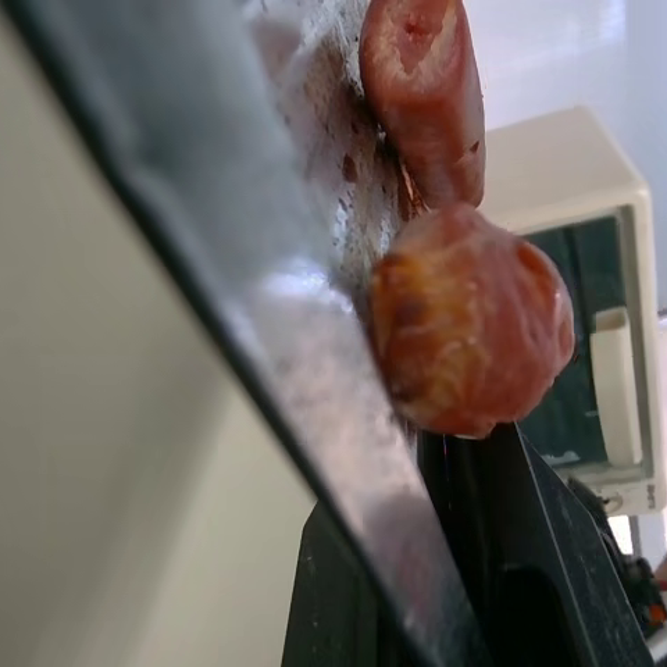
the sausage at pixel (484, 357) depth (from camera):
2.3 inches.
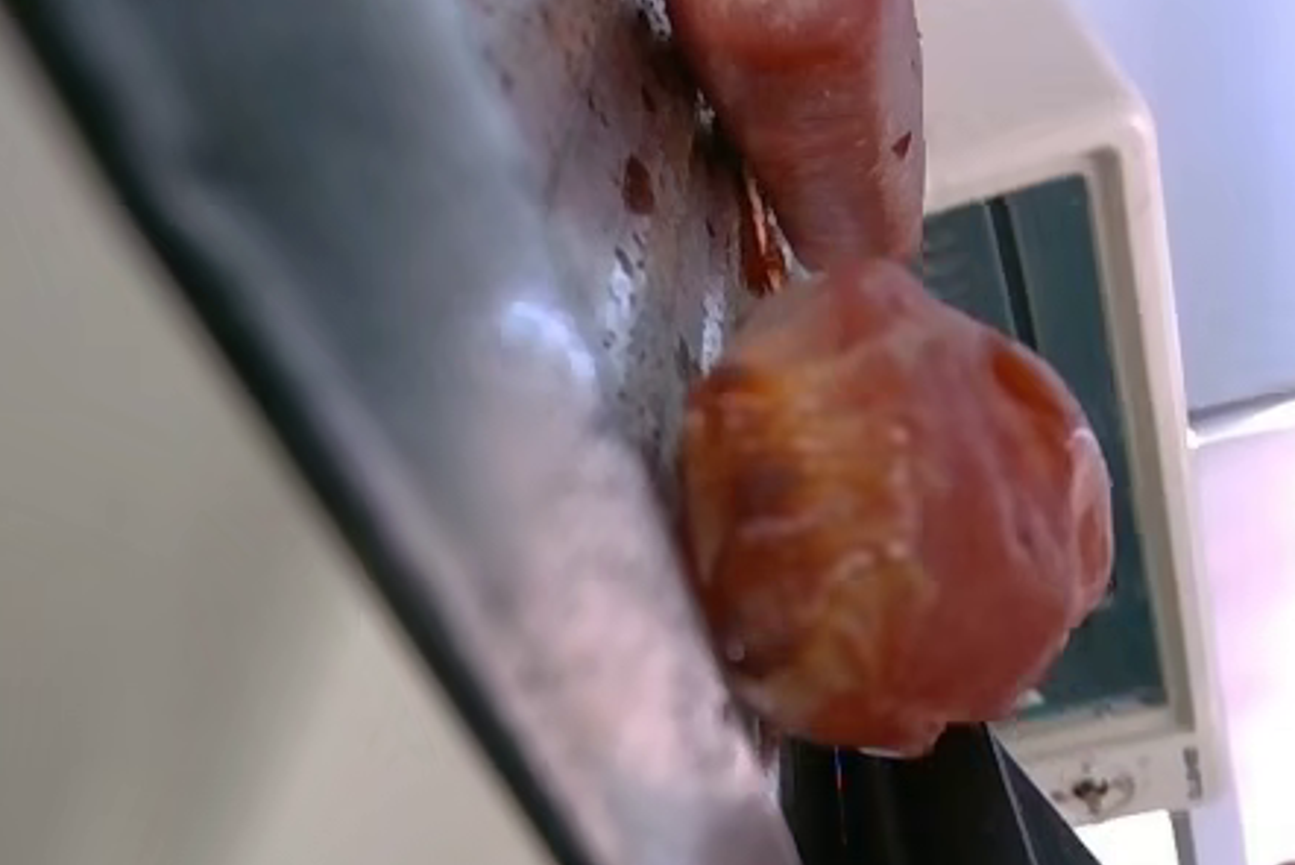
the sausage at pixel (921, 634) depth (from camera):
2.4 inches.
